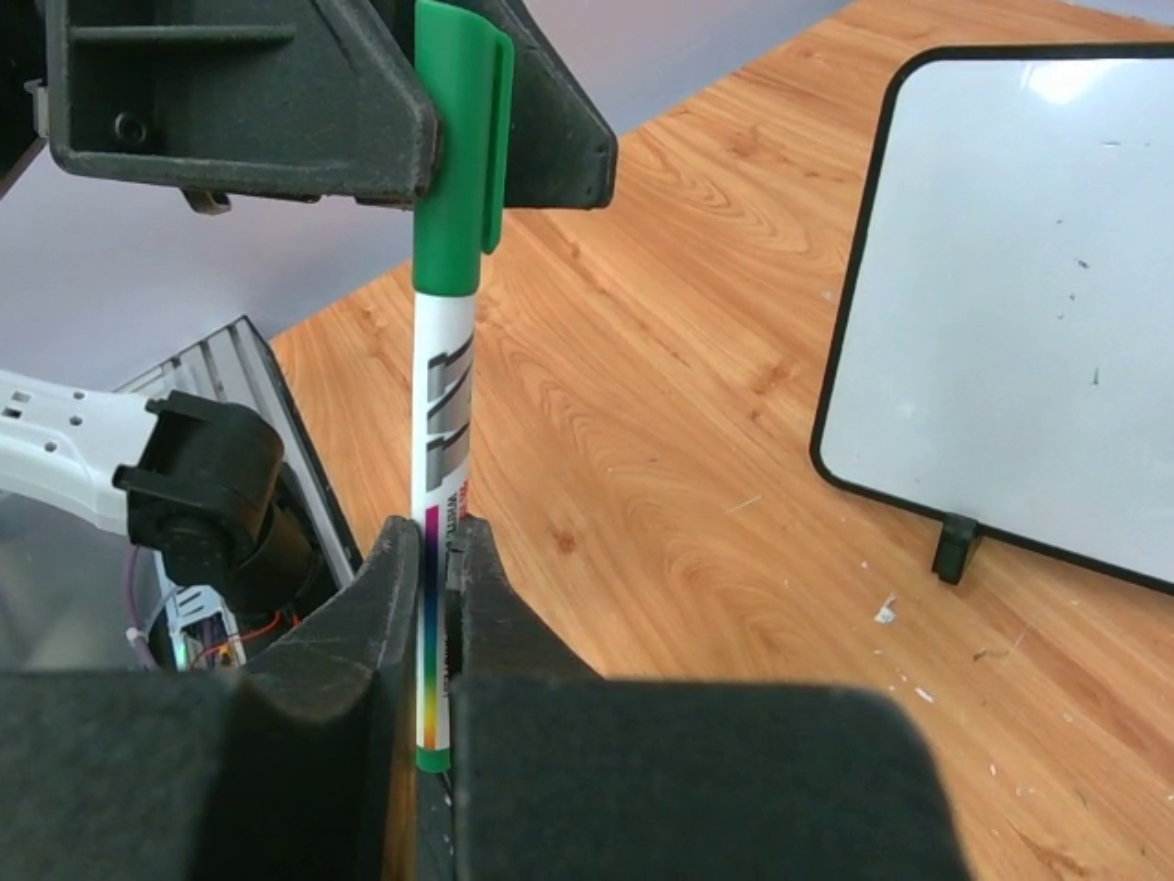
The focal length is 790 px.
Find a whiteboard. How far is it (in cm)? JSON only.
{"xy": [1041, 408], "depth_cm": 34.4}
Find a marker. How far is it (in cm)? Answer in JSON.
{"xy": [463, 63], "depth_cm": 11.2}
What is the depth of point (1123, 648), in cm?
34.5
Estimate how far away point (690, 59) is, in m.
0.758
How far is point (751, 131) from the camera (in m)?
0.666
